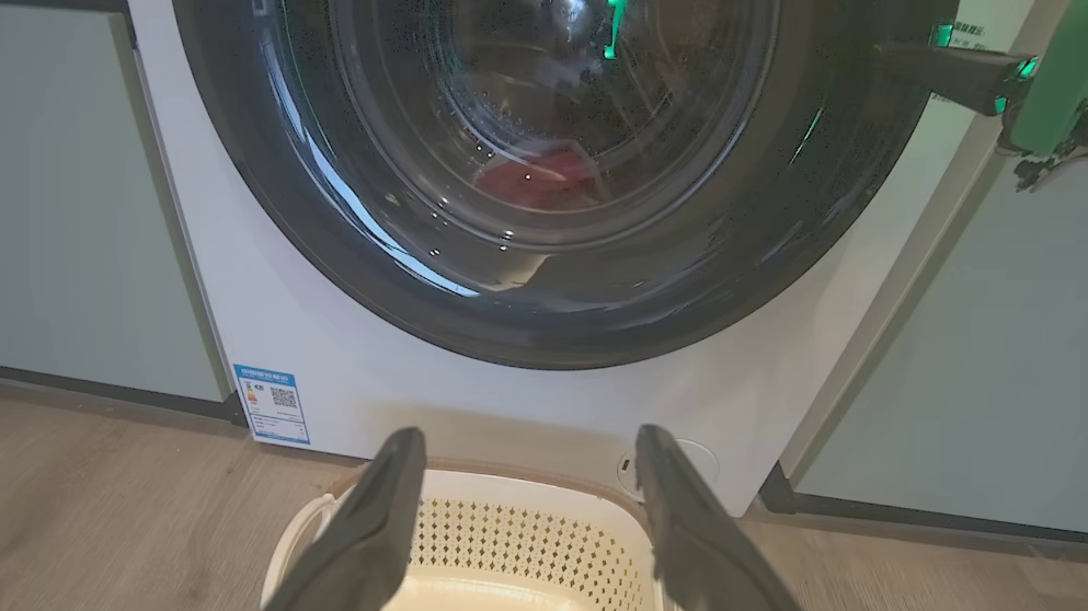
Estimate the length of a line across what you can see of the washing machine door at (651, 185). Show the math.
True size ≈ 46.4 cm
Opposite edges: (248, 185), (881, 185)
Apparent size = 881 - 248 = 633 px
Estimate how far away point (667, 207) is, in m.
0.414
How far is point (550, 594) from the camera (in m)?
0.574
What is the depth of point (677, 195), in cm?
40.9
